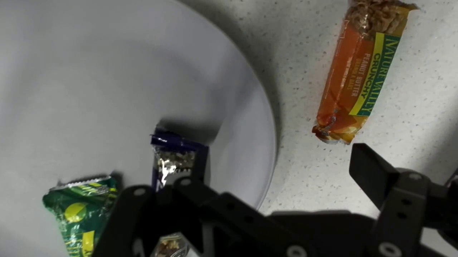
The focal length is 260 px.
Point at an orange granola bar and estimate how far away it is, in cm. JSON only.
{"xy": [357, 75], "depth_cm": 20.8}
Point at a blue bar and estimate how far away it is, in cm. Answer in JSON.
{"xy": [175, 156], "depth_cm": 20.5}
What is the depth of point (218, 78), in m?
0.200
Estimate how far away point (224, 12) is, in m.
0.190
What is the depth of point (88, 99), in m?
0.188
